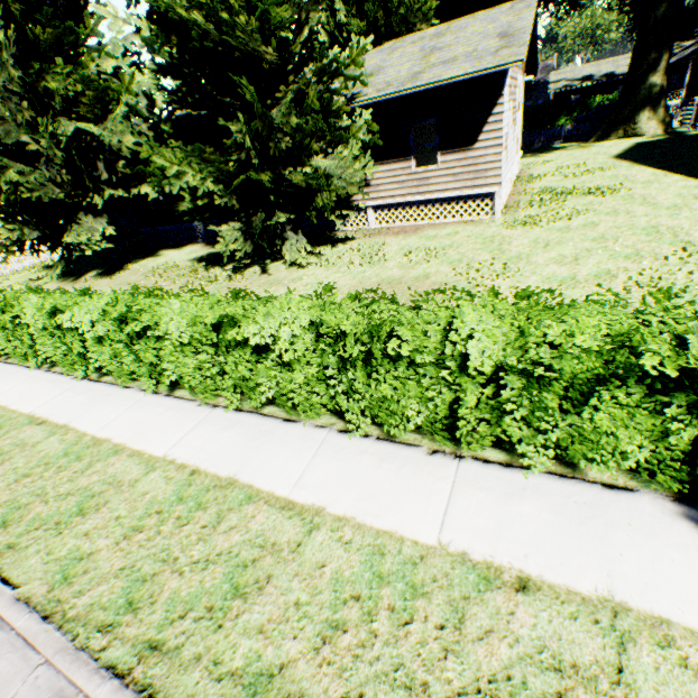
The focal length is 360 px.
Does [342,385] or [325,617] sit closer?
[325,617]

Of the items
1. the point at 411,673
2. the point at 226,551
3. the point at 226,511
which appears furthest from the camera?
the point at 226,511

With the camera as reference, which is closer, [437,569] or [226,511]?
[437,569]

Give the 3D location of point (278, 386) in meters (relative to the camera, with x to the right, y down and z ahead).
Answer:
(-1.04, 0.55, 5.29)

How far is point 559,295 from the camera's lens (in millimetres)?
3907

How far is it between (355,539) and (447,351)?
2.11 m

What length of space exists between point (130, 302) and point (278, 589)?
18.6 feet

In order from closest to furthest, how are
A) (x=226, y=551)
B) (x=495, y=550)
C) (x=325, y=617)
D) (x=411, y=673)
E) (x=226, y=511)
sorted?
(x=411, y=673) → (x=325, y=617) → (x=495, y=550) → (x=226, y=551) → (x=226, y=511)

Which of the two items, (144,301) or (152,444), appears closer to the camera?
(152,444)

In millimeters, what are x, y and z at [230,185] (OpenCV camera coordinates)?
(-3799, -5232, 11440)

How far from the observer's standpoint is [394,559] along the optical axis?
3.41 metres

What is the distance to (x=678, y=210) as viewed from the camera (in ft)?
34.3

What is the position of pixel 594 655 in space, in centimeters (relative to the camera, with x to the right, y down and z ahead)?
(175, 219, 260)

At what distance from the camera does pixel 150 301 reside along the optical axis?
621 centimetres

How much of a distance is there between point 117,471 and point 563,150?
101ft

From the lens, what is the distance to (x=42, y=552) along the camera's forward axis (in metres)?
4.18

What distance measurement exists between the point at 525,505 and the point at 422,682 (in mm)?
1813

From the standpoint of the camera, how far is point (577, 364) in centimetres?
325

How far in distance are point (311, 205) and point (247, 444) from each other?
9199 millimetres

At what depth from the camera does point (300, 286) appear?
10744mm

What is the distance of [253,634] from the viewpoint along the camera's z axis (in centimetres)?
309

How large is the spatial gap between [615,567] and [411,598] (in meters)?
1.73

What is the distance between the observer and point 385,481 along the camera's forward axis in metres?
4.17
